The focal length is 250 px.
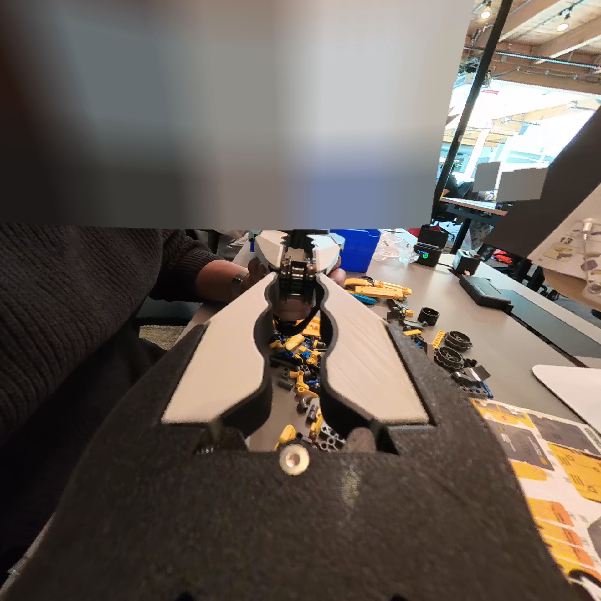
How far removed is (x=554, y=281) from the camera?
12.11 inches

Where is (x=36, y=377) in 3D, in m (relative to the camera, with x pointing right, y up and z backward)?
(-0.155, -0.045, -0.147)

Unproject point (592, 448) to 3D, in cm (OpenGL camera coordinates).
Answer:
(29.5, -15.0, -25.5)

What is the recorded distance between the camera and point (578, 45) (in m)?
4.076

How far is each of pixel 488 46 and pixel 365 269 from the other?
1.534m

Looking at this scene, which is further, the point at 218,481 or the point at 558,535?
the point at 558,535

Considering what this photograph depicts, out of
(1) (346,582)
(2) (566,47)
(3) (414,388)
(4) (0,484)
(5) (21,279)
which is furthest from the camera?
(2) (566,47)

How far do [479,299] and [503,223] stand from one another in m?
0.193

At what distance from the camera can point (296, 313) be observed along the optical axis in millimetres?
277

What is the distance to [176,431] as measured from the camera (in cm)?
6.1

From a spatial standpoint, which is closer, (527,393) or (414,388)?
(414,388)

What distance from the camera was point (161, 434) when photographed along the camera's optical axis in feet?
0.198

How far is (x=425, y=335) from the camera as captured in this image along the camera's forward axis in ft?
1.332

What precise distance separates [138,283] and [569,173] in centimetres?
54.6

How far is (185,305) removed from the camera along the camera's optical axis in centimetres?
49.8

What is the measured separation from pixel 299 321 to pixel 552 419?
1.027ft

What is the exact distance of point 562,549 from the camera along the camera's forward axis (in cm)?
18.0

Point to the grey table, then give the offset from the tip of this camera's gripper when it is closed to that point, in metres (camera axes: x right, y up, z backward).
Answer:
(507, 331), offset (0.364, -0.070, -0.291)
